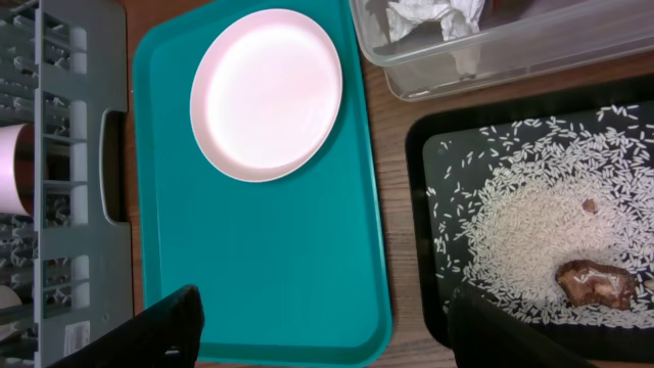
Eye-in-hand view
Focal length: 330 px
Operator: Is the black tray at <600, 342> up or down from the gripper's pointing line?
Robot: Go down.
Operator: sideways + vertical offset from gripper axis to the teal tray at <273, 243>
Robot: Move 5.6 cm left and 13.8 cm down.
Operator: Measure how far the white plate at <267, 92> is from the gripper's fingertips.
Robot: My estimate: 31.1 cm.
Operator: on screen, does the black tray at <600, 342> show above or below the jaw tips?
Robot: The black tray at <600, 342> appears below the jaw tips in the 2D image.
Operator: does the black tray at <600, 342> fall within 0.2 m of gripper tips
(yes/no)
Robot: no
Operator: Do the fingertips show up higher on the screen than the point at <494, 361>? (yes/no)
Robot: Yes.
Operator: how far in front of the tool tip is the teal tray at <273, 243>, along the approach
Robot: 22.7 cm along the approach axis.
